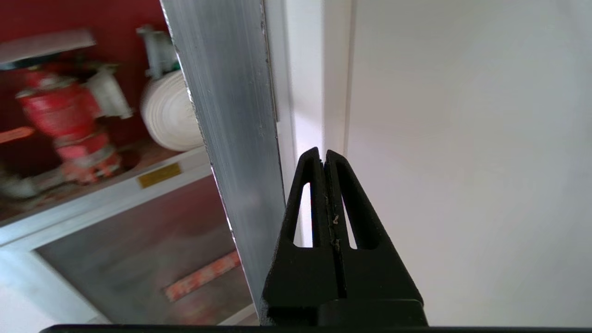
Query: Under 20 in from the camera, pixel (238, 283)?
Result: no
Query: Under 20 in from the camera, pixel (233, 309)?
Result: no
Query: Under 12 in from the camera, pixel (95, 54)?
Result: no
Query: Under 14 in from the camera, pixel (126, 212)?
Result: no
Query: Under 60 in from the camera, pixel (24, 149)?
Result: yes
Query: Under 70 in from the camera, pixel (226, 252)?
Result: yes
